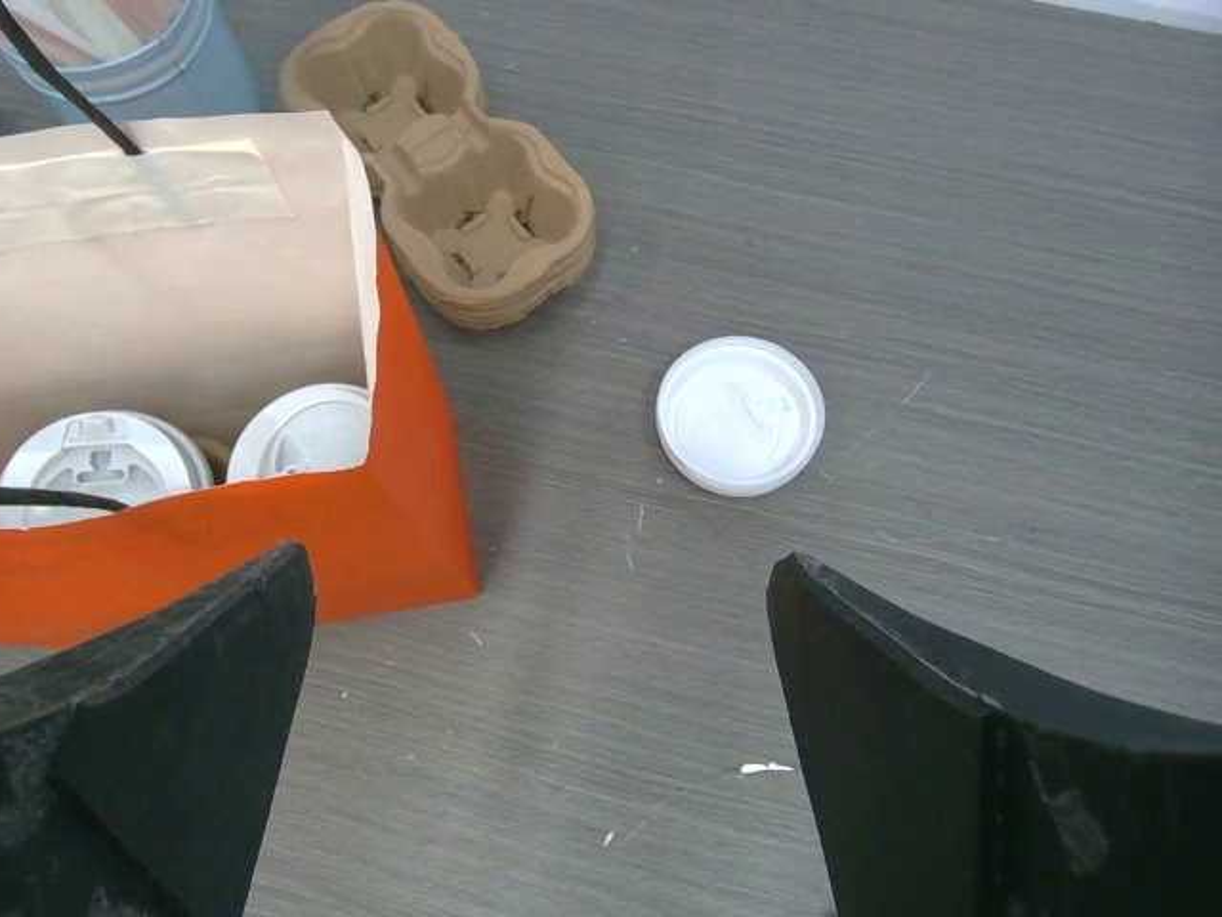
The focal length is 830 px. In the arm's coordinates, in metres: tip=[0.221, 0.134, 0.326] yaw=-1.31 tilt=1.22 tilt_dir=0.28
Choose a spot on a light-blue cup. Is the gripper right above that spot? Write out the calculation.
Light-blue cup: at (180, 77)
Where the gripper would land: (569, 697)
Offset right in the picture ≈ -0.193 m
Offset up in the picture ≈ 0.292 m
Picture right, in the arm's axes = (cos(yaw), sin(yaw)) = (cos(-1.31), sin(-1.31)) = (0.258, -0.966)
Picture up, in the arm's axes = (-sin(yaw), cos(yaw)) = (0.966, 0.258)
Move = offset right · picture right + offset up · picture up = -0.193 · (0.258, -0.966) + 0.292 · (0.966, 0.258) = (0.232, 0.262) m
New position = tip + move = (0.221, 0.134) + (0.232, 0.262) = (0.453, 0.396) m
Distance to move = √(0.232² + 0.262²) = 0.350 m
Lined up (within 0.02 m)? 0.350 ≥ 0.02, so no
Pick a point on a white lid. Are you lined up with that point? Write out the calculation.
White lid: at (741, 400)
Where the gripper would land: (569, 697)
Offset right in the picture ≈ 0.099 m
Offset up in the picture ≈ 0.162 m
Picture right, in the arm's axes = (cos(yaw), sin(yaw)) = (cos(-1.31), sin(-1.31)) = (0.258, -0.966)
Picture up, in the arm's axes = (-sin(yaw), cos(yaw)) = (0.966, 0.258)
Move = offset right · picture right + offset up · picture up = 0.099 · (0.258, -0.966) + 0.162 · (0.966, 0.258) = (0.182, -0.054) m
New position = tip + move = (0.221, 0.134) + (0.182, -0.054) = (0.403, 0.080) m
Distance to move = √(0.182² + (-0.054)²) = 0.190 m
Lined up (within 0.02 m)? 0.190 ≥ 0.02, so no
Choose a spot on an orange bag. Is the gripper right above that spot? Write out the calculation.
Orange bag: at (67, 277)
Where the gripper would land: (569, 697)
Offset right in the picture ≈ -0.181 m
Offset up in the picture ≈ 0.134 m
Picture right, in the arm's axes = (cos(yaw), sin(yaw)) = (cos(-1.31), sin(-1.31)) = (0.258, -0.966)
Picture up, in the arm's axes = (-sin(yaw), cos(yaw)) = (0.966, 0.258)
Move = offset right · picture right + offset up · picture up = -0.181 · (0.258, -0.966) + 0.134 · (0.966, 0.258) = (0.083, 0.209) m
New position = tip + move = (0.221, 0.134) + (0.083, 0.209) = (0.304, 0.343) m
Distance to move = √(0.083² + 0.209²) = 0.225 m
Lined up (within 0.02 m)? 0.225 ≥ 0.02, so no
